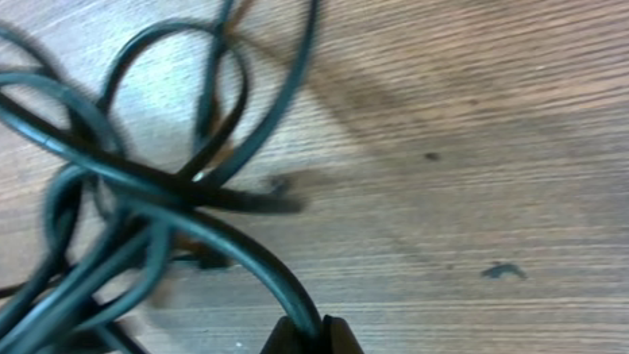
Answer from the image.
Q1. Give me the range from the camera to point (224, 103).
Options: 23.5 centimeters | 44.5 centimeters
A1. 23.5 centimeters

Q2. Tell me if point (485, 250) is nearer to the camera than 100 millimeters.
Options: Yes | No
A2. No

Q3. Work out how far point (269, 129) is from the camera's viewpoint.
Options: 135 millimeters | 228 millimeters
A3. 228 millimeters

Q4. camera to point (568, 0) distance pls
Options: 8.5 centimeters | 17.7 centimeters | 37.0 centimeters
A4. 17.7 centimeters

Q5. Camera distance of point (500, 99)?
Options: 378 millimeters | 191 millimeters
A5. 191 millimeters

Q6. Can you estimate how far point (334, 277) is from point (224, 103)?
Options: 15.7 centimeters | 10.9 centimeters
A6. 10.9 centimeters

